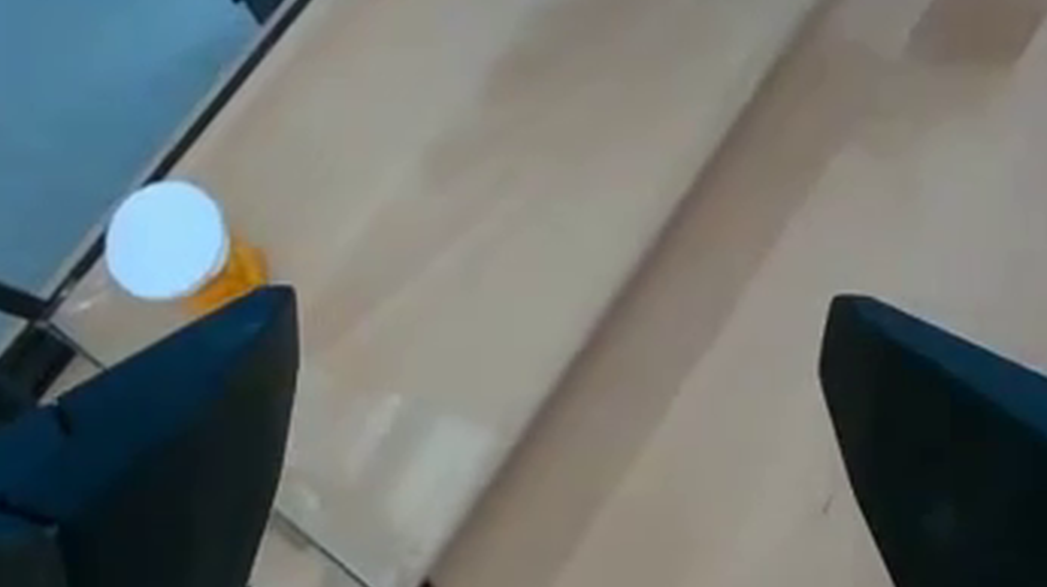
What's the camera's distance to the white cap located at <167, 240>?

approx. 36.7 cm

What's the white cap located at <167, 240>'s width?

approx. 4.7 cm

